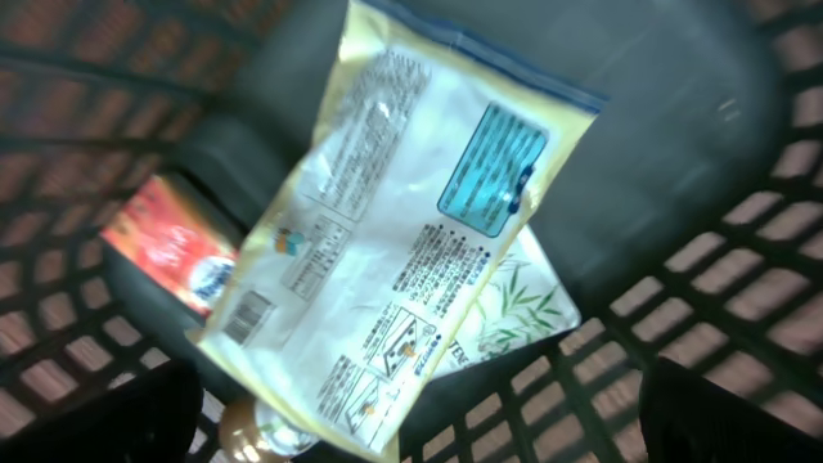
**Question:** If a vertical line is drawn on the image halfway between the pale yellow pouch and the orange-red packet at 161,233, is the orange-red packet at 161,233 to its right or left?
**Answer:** Left

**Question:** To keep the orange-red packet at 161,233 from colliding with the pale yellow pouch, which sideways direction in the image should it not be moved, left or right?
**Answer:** Right

